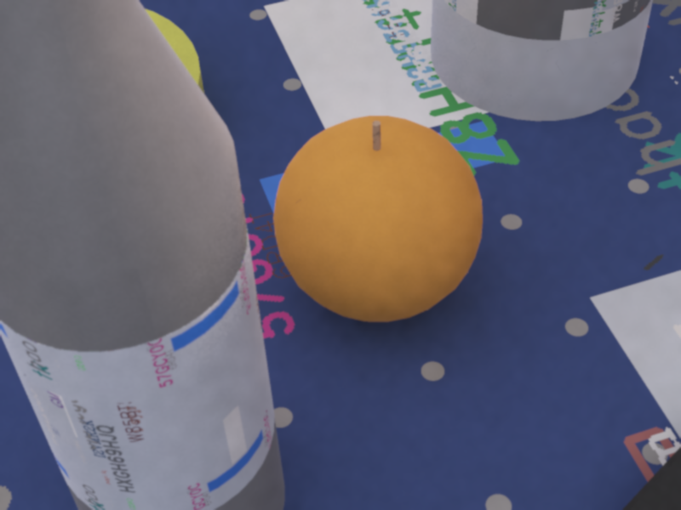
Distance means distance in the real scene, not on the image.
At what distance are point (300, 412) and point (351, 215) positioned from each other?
0.068 metres

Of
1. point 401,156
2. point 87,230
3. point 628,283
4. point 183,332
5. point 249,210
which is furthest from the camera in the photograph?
point 249,210

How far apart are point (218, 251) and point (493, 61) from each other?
228mm

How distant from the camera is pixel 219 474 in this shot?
275mm

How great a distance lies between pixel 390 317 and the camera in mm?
350

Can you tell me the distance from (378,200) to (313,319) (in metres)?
0.064

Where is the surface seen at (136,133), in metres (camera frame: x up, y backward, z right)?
(0.022, -0.200, -0.037)

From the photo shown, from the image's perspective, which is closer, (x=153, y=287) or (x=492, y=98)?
(x=153, y=287)

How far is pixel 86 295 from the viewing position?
0.212 m

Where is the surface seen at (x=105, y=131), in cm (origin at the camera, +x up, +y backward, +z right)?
(2.2, -19.7, -4.2)

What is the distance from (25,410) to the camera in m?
0.355

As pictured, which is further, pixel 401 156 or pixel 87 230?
pixel 401 156

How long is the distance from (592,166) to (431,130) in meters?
0.093

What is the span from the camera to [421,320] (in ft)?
1.225

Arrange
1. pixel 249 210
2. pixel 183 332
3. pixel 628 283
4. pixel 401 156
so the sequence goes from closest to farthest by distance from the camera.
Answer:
pixel 183 332 < pixel 401 156 < pixel 628 283 < pixel 249 210

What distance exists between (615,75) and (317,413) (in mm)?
188

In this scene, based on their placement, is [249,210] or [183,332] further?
[249,210]

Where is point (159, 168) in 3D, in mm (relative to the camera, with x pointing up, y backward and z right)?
(16, -206, -34)

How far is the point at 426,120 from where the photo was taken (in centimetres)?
44.1

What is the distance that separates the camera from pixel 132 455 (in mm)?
256

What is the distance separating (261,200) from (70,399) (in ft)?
0.602

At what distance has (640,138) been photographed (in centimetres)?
43.0

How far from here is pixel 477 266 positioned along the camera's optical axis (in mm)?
389
